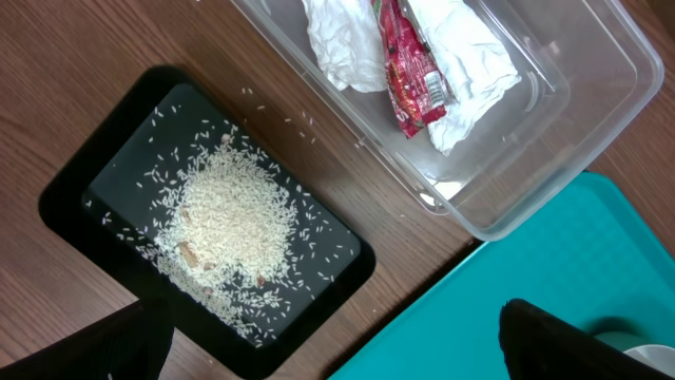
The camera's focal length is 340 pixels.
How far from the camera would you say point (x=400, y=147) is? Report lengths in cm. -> 35.0 centimetres
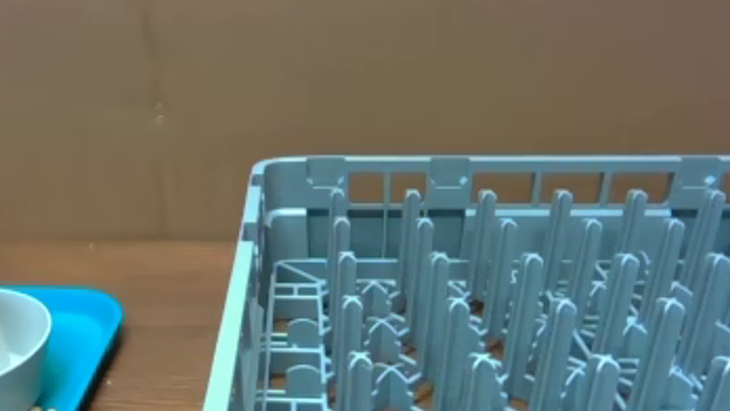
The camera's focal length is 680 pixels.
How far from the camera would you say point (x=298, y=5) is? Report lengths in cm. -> 56.1 centimetres
